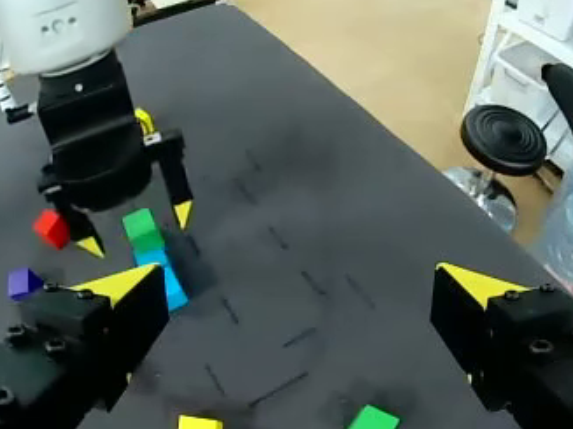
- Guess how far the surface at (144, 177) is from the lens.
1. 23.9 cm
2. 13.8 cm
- 1
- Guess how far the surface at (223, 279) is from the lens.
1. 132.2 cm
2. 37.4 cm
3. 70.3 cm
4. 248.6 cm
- 2
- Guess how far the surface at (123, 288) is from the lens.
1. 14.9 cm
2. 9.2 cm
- 2
